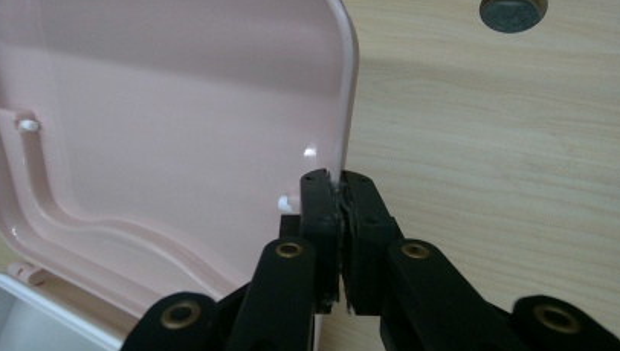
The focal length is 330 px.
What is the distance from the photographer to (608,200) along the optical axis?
0.229 m

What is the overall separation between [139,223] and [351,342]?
0.177 m

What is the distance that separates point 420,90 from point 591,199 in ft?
0.475

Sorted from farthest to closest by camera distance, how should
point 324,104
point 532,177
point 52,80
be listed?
point 532,177 > point 52,80 > point 324,104

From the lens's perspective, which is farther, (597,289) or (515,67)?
(515,67)

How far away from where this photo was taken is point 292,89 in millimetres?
164

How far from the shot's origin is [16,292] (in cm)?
20.7

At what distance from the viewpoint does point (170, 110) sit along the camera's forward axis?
192 millimetres

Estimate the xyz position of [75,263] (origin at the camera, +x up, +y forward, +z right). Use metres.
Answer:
(-0.061, 0.226, -0.162)

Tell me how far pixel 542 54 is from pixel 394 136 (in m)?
0.131

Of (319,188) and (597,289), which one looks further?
(597,289)

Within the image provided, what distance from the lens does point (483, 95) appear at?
0.269m

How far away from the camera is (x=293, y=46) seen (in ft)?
0.512

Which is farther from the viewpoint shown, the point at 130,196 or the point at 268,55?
the point at 130,196

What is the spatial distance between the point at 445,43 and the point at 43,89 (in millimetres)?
306

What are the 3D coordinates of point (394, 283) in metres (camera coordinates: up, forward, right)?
(-0.023, 0.070, 0.018)

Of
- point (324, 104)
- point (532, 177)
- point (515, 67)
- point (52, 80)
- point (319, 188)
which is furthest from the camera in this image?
point (515, 67)

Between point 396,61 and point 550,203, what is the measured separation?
0.166 meters

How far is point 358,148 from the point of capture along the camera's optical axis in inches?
11.34

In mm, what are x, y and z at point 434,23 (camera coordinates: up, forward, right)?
(135, 296, 111)

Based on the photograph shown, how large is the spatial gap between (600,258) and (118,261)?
32.5cm

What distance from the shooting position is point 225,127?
183 millimetres

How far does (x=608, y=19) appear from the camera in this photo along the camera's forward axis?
0.845 ft
